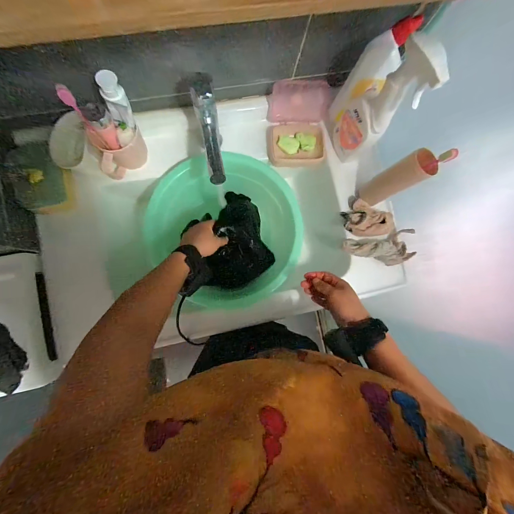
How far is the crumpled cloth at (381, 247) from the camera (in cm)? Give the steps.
Opposite edges: (342, 246), (414, 233)
True span: about 16.7 cm
Span in pixels = sqrt((414 - 342)^2 + (246 - 233)^2) = 73 px
Focal length: about 260 px
Distance = focal length * true span / span in pixels = 260 * 16.7 / 73 = 59.5 cm
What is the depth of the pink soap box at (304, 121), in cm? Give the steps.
Opposite edges: (298, 80), (298, 167)
True span: about 19.4 cm
Span in pixels = 167 - 80 = 87 px
Distance = focal length * true span / span in pixels = 260 * 19.4 / 87 = 58.0 cm
